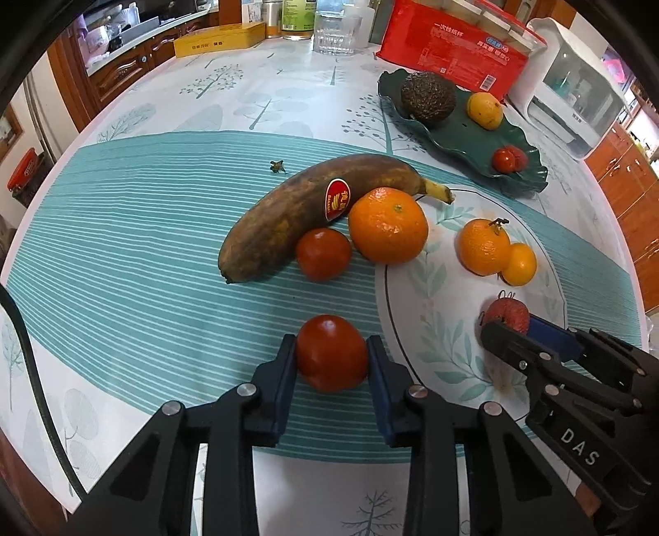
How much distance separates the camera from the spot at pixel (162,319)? 12.5 centimetres
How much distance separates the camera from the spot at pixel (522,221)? 19.7 centimetres
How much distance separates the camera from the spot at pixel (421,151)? 21.1 centimetres
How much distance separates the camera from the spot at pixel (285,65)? 27.3 centimetres
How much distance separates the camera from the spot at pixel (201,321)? 12.8 centimetres
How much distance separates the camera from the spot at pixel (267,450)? 10.5 centimetres
